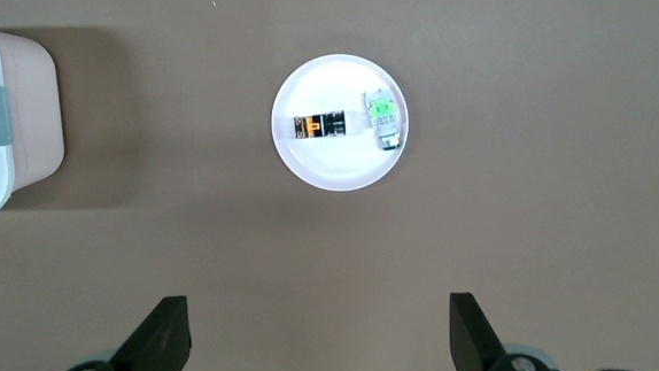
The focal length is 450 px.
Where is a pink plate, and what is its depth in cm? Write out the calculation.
Position in the image: (323, 168)
Edge pixels: (271, 122), (409, 122)
Size in pixels = 409 − 271 = 138 px
Actual size ≈ 18.5 cm
Depth = focal length × actual size / size in pixels = 450 × 18.5 / 138 = 60.3 cm
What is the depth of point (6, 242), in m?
0.653
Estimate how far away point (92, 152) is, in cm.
63.1
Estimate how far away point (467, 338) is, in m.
0.123
